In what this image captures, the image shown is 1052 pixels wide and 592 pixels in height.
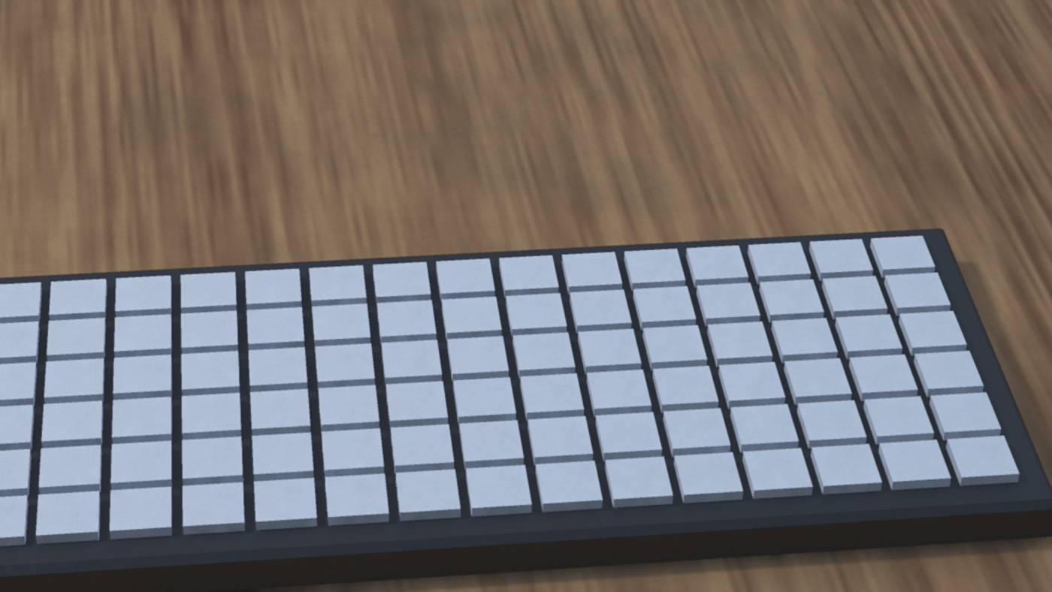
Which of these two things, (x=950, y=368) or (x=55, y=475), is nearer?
(x=55, y=475)

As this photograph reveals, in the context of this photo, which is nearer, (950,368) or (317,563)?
(317,563)

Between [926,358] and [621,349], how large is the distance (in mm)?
87

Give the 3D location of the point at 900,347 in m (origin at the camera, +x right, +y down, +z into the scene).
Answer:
(0.108, 0.015, 0.731)

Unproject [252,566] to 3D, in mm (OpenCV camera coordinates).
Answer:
(-72, 71, 663)

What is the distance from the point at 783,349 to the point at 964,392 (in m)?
0.053

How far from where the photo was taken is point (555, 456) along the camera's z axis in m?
0.690

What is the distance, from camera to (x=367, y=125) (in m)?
0.850

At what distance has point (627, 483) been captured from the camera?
0.682 m

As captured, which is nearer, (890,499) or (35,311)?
(890,499)

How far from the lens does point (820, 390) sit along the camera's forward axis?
0.715m

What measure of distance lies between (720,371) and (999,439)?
8.0 centimetres

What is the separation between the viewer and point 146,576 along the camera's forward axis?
66.1cm

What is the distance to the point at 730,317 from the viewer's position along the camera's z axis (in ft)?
2.432

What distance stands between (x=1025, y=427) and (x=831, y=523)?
71mm

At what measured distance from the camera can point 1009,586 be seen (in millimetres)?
677

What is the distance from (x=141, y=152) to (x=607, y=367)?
199mm

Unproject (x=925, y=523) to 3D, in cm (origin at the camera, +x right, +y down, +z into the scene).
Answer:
(10.7, 6.1, 68.2)

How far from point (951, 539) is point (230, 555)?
194mm

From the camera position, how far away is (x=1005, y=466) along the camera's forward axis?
69.0 centimetres

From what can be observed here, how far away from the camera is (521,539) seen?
669mm
